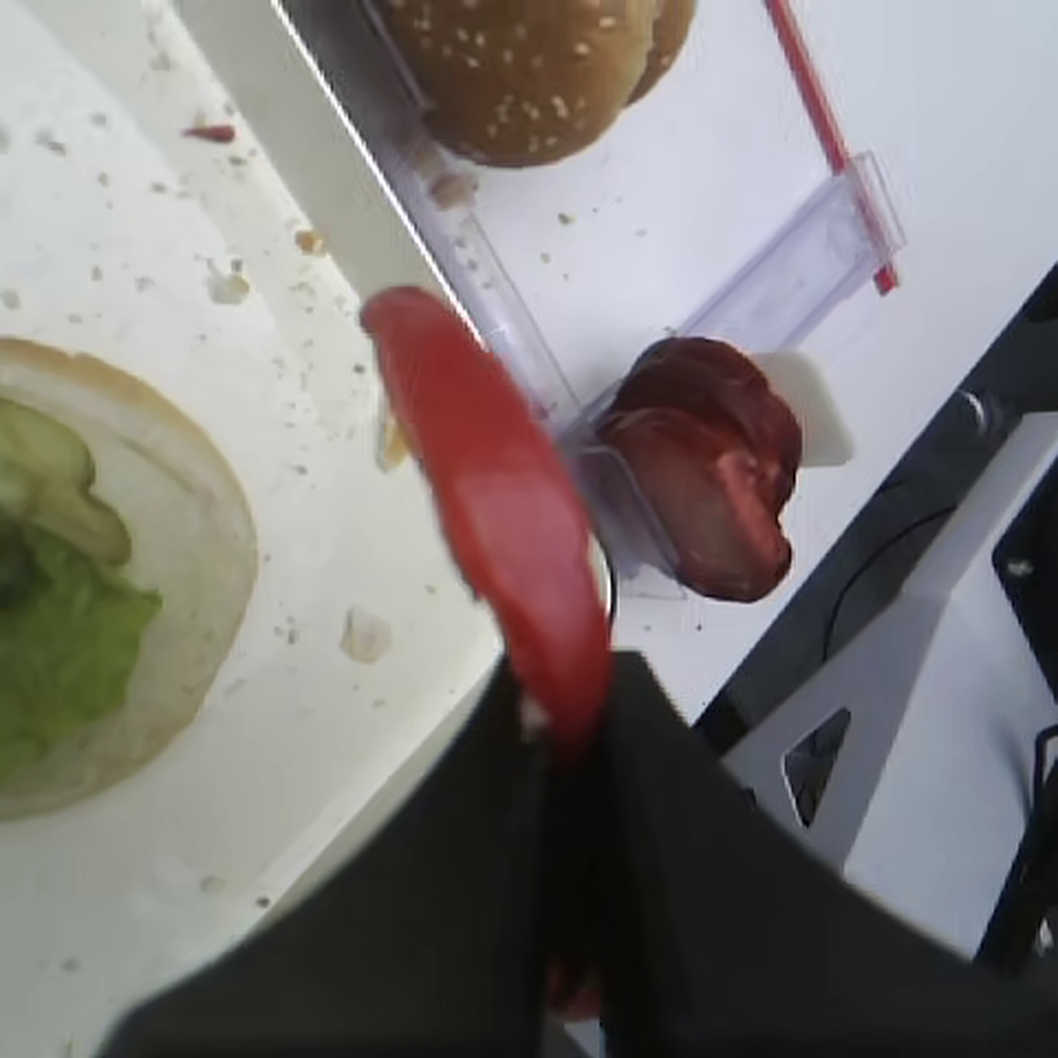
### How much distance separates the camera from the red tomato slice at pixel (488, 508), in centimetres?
It's about 9.4 cm away.

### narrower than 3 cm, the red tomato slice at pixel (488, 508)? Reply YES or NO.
YES.

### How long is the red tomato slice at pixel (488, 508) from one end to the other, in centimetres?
It measures roughly 4.6 cm.

